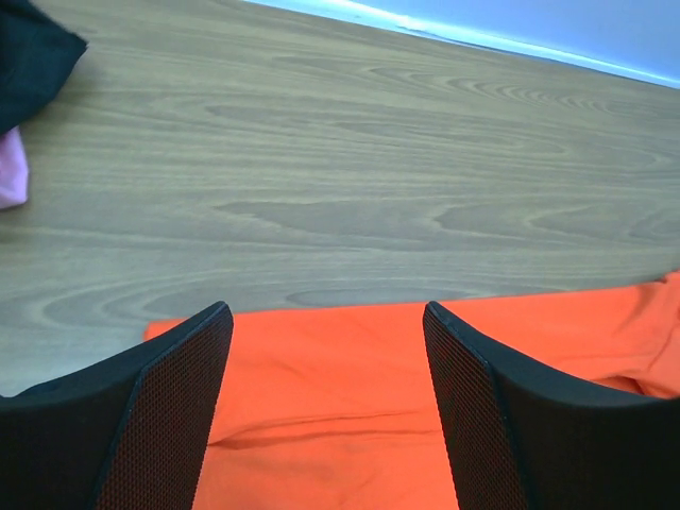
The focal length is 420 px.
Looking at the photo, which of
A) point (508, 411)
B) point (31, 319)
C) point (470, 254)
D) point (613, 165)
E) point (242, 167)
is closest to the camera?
point (508, 411)

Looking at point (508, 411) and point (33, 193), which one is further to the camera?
point (33, 193)

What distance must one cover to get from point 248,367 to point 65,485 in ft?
0.70

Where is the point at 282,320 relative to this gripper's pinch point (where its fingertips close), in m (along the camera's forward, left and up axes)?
(0.146, 0.037, -0.024)

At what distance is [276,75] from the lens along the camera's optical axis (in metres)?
0.38

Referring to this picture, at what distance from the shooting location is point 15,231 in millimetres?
267

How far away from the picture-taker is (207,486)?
239 mm

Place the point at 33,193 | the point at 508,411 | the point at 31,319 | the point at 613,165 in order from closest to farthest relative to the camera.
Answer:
the point at 508,411 < the point at 31,319 < the point at 33,193 < the point at 613,165

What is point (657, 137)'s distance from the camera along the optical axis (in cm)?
54.3

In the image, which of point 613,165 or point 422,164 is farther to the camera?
point 613,165

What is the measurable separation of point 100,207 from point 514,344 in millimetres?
333

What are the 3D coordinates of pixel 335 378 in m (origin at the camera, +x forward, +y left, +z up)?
(0.290, 0.005, -0.083)

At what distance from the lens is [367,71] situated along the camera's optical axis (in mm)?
422

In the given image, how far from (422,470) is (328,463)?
6.8 centimetres

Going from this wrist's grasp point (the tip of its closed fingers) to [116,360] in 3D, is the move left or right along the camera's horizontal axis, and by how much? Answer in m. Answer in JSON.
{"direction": "left", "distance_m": 0.044}

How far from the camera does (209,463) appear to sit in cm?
24.3

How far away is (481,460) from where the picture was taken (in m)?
0.09

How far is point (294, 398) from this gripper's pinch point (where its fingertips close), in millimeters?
146

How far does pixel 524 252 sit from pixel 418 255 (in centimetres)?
11.5

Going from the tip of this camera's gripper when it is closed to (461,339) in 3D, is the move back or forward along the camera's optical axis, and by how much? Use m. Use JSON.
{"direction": "back", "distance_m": 0.044}

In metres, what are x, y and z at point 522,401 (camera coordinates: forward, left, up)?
(0.069, -0.030, -0.024)

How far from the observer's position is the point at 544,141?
1.530 feet

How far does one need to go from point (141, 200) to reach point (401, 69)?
0.971 ft

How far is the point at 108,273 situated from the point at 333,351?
0.526 ft

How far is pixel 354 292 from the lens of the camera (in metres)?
0.32

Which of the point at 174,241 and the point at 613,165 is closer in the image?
the point at 174,241

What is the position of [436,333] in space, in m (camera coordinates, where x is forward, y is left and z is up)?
(0.133, -0.030, -0.023)
